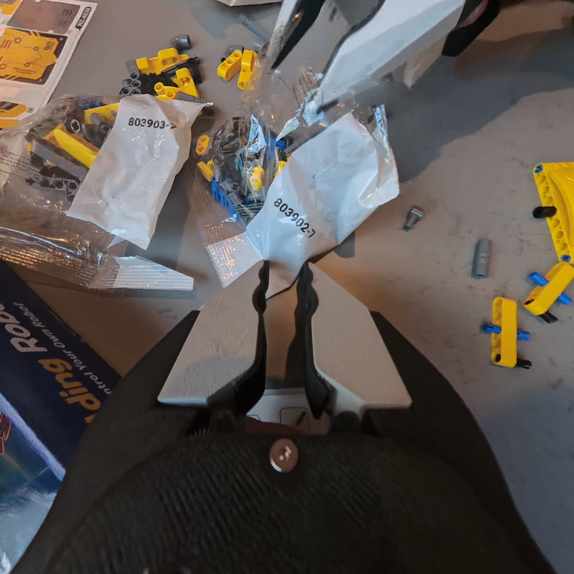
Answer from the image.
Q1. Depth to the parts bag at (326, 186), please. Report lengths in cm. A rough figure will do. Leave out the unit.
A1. 12

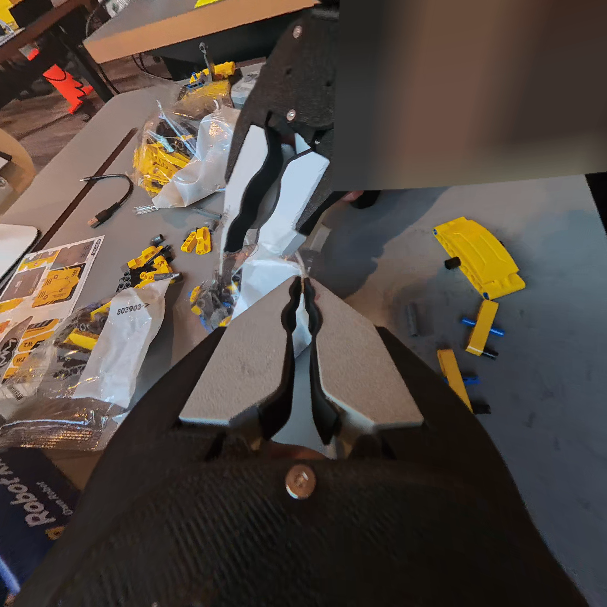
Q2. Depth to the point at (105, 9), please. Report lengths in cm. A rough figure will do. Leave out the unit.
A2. 130

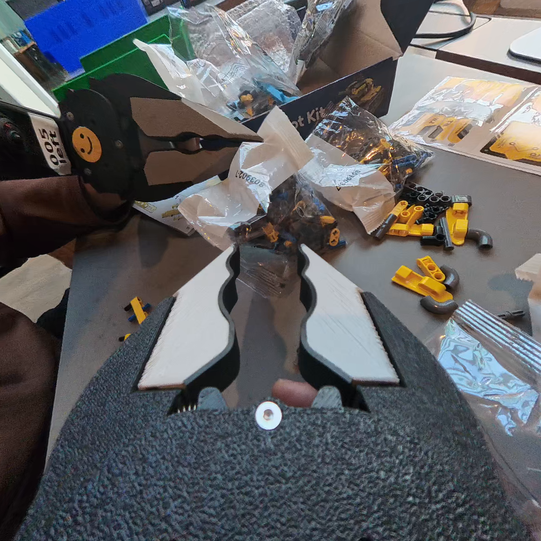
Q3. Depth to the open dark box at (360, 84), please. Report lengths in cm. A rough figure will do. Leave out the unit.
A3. 25

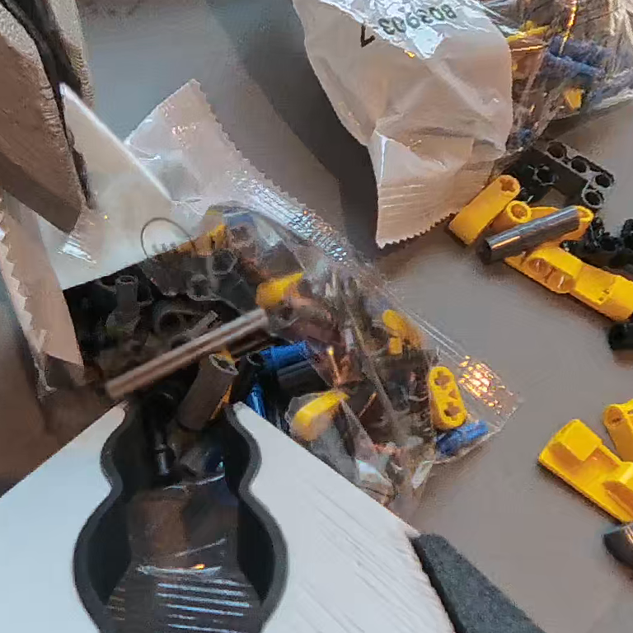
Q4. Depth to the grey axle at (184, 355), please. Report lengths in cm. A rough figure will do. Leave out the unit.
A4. 13

